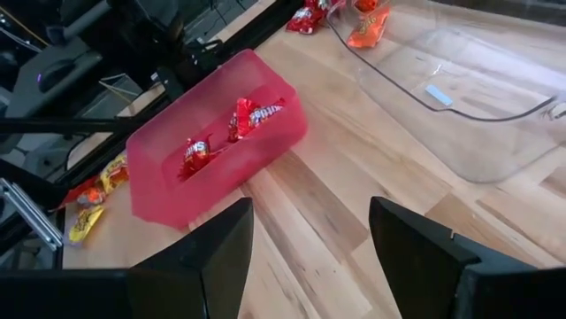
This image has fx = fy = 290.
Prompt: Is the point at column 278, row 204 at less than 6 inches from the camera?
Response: No.

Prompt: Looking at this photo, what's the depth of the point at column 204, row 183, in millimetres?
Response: 362 millimetres.

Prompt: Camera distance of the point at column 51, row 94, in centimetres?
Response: 83.4 centimetres.

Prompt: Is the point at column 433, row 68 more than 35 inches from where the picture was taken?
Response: No.

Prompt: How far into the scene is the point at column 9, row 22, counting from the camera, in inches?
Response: 83.8 inches.

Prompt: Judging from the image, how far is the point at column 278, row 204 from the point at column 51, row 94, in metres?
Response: 0.872 metres.

